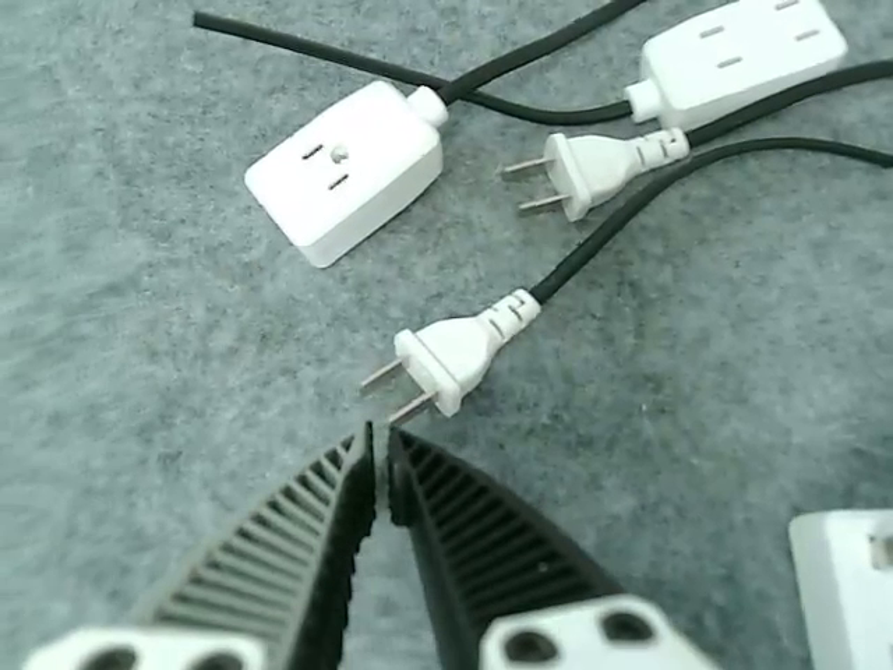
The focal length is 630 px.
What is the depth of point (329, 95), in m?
0.172
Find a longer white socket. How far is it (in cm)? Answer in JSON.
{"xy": [733, 57], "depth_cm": 15.8}
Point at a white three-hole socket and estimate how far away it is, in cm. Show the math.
Location: (350, 170)
Opposite edges: (277, 225), (440, 101)
Apparent span = √((440 - 277)² + (225 - 101)²) = 205 px
Real span ≈ 5.0 cm
Distance = focal length · real span / apparent span = 630 · 5.0 / 205 = 15.4 cm
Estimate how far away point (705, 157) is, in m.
0.164
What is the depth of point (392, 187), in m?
0.152
